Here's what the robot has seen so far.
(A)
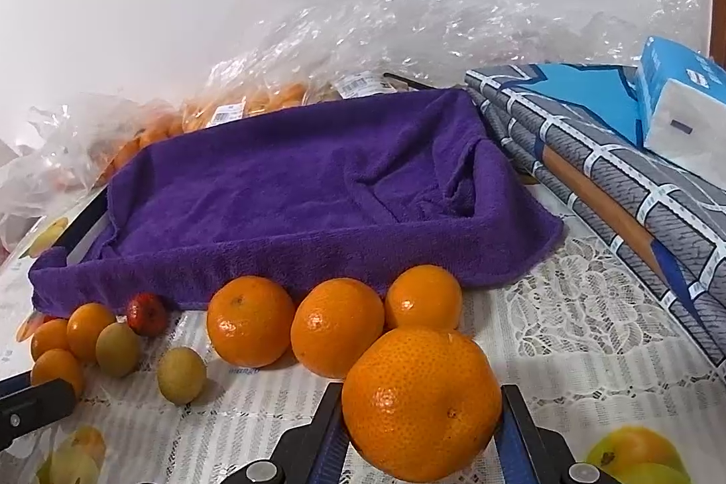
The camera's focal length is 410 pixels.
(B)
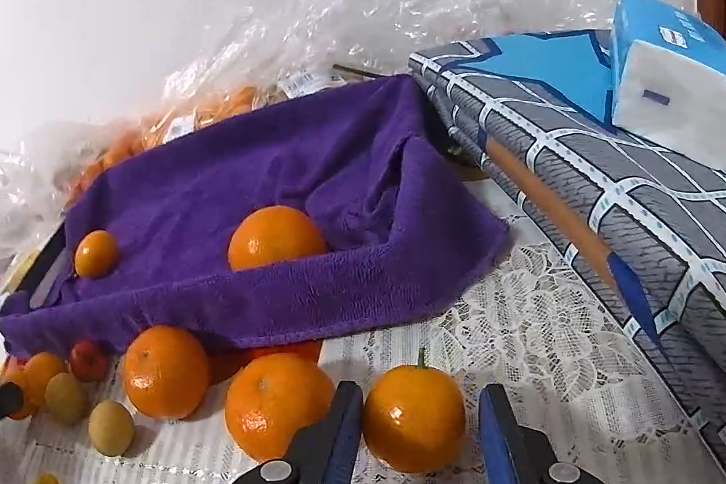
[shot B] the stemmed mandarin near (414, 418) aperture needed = 3 cm
